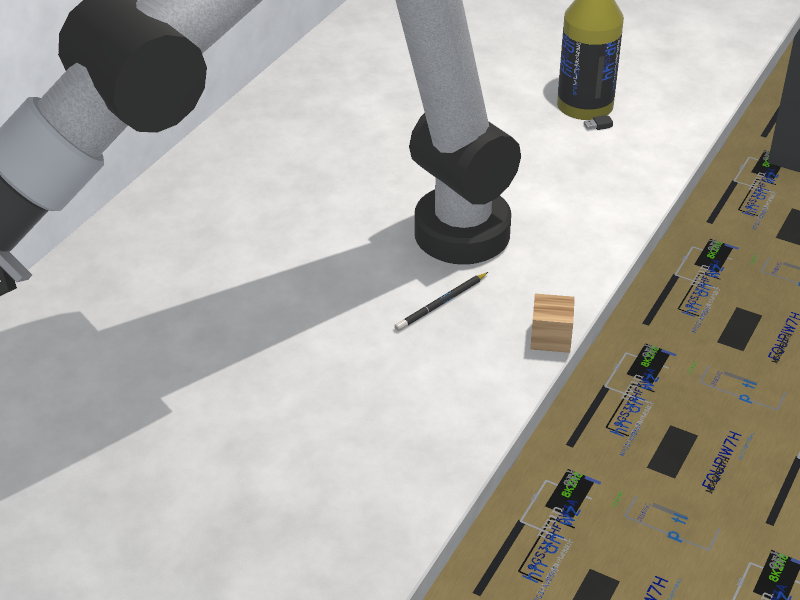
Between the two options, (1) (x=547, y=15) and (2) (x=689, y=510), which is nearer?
(1) (x=547, y=15)

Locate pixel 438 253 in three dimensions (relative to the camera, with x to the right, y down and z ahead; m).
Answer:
(0.040, -0.048, 1.398)

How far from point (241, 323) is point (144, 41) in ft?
1.44

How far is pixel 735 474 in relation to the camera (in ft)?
7.52

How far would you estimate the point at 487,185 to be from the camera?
4.429 feet

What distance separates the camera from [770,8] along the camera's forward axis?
70.64 inches

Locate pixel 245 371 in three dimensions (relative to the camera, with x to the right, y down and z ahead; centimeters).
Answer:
(-14.6, 6.8, 128.8)

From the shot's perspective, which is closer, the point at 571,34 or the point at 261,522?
the point at 261,522

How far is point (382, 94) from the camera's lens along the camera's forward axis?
164.5cm

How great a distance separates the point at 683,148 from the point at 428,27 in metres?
0.46

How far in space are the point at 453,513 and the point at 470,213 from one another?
13.87 inches

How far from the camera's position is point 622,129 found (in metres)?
1.59

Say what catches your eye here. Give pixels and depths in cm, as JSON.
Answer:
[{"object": "plug", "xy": [599, 123], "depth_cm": 158.0}, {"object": "pen", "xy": [438, 302], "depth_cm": 134.9}]

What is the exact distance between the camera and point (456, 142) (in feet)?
4.32

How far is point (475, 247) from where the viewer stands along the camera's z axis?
4.545 ft

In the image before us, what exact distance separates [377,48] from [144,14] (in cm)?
76.5

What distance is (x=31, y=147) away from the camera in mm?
980

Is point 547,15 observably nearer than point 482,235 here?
No
